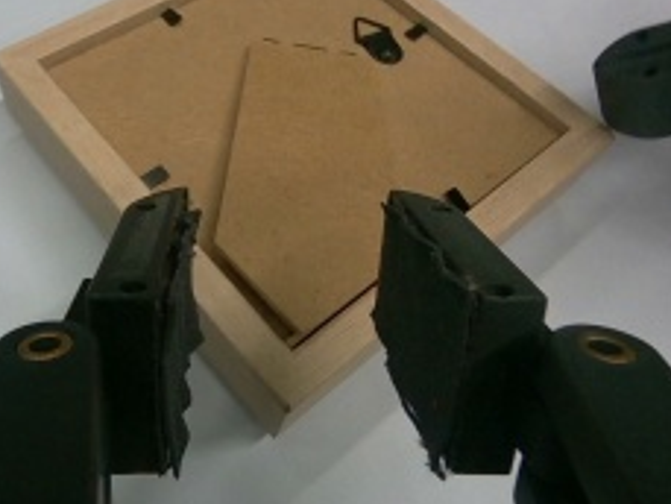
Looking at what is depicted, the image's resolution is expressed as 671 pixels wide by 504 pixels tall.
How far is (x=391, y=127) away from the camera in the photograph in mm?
174

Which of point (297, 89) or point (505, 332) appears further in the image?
point (297, 89)

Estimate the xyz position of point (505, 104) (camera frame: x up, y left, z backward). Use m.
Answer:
(0.041, -0.046, -0.186)

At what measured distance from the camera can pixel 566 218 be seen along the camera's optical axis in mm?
205

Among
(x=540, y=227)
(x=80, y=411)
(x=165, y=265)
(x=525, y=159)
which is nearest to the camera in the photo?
(x=80, y=411)

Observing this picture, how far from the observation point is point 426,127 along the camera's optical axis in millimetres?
176

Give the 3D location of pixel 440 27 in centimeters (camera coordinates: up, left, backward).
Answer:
(6.6, -3.0, -19.2)

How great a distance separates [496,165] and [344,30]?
6.0 cm

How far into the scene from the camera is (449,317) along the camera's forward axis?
8.2 centimetres

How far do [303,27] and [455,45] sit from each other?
45 millimetres

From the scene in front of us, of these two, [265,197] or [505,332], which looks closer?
[505,332]

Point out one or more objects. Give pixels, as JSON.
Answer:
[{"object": "hanger", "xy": [373, 36]}]

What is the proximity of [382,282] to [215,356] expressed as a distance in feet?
0.18

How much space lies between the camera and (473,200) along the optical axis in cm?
16.7

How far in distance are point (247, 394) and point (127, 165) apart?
61mm

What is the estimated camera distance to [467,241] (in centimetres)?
9.0

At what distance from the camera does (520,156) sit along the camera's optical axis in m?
0.18

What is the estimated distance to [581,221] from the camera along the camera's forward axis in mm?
205
